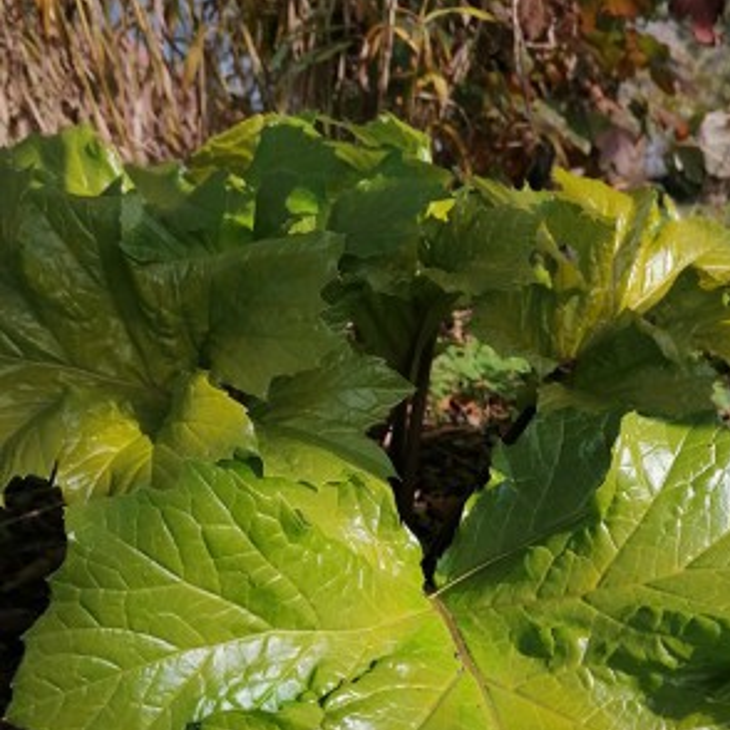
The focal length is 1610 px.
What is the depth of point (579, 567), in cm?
90.7
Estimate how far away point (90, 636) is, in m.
0.859
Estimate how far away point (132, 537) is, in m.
0.875
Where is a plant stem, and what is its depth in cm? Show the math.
Location: (415, 430)
Endpoints: (403, 520), (428, 336)
Apparent size = sqrt((428 - 403)^2 + (520 - 336)^2) = 186 px
Actual size: about 13.1 cm
Depth = focal length * actual size / apparent size = 1610 * 13.1 / 186 = 113.4 cm
